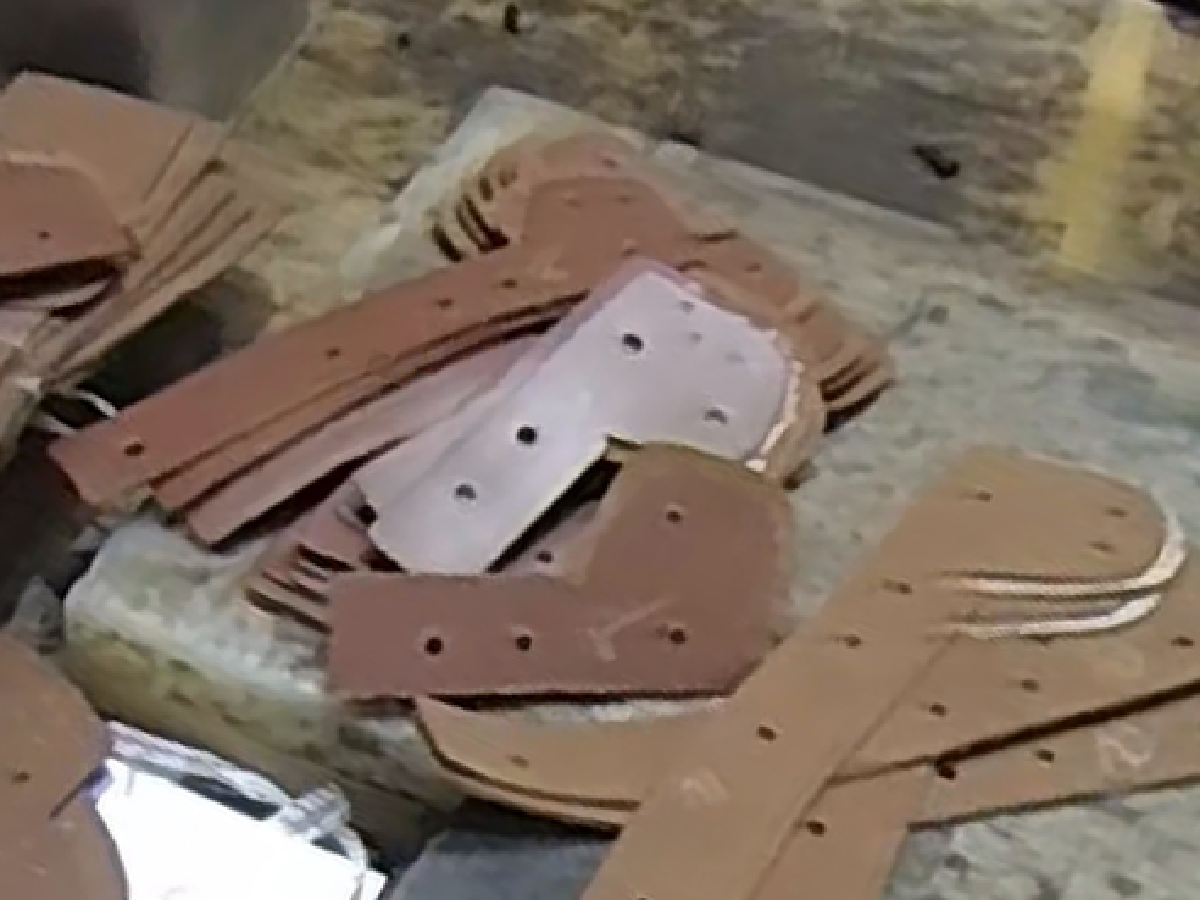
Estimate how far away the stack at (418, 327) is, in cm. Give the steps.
Endpoints: (53, 459), (828, 299)
True size ≈ 22.6 cm
Apparent size = √((828 - 53)² + (459 - 299)²) = 791 px
Focal length ≈ 1830 px
Depth = focal length · true size / apparent size = 1830 · 22.6 / 791 = 52.3 cm
